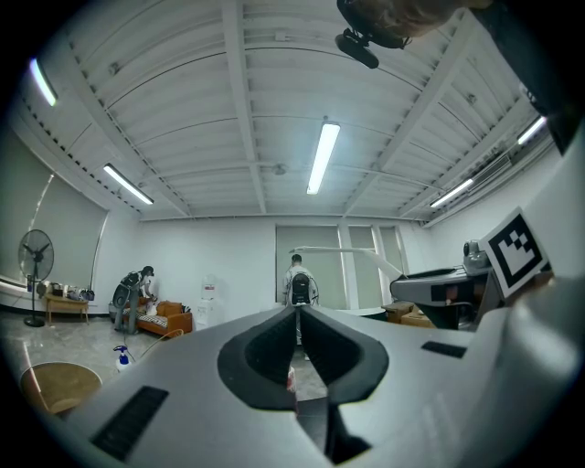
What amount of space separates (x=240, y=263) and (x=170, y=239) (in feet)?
6.450

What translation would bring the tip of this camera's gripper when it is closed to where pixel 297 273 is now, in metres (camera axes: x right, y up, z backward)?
(0.032, -0.496, -1.820)

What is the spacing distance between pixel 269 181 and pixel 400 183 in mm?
2537

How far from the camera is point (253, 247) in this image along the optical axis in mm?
2889

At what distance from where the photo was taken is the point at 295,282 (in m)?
1.816

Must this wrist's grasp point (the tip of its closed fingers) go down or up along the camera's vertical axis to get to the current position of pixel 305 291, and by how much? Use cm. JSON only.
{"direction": "down", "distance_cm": 70.8}

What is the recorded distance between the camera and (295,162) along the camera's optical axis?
5.726 ft

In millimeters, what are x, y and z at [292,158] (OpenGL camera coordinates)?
(-26, 1101, -1815)

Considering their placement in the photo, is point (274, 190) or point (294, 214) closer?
point (274, 190)

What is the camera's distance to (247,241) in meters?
2.906

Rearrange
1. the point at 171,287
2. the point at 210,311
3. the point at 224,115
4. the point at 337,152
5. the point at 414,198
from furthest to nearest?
the point at 414,198, the point at 171,287, the point at 210,311, the point at 337,152, the point at 224,115

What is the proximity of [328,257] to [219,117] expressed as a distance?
10.104 ft

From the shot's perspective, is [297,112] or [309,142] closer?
[297,112]

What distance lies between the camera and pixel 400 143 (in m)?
1.286

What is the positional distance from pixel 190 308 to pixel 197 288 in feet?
1.550

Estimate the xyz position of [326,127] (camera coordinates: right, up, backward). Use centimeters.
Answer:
(30.1, 102.0, -108.5)

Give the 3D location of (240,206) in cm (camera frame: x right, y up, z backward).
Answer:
(-121.6, 66.5, -295.3)

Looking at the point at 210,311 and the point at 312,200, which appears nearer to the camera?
the point at 210,311

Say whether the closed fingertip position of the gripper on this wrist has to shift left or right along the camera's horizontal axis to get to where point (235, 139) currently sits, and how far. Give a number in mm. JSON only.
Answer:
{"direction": "left", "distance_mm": 752}

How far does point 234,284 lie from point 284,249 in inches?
51.16

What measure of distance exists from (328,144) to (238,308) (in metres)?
3.031

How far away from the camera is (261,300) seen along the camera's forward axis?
254.7 cm

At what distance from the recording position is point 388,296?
2698 mm

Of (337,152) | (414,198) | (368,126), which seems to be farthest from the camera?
(414,198)

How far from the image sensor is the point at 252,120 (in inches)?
48.45

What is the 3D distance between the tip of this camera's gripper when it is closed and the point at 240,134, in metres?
1.929

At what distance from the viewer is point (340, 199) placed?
286.4 centimetres
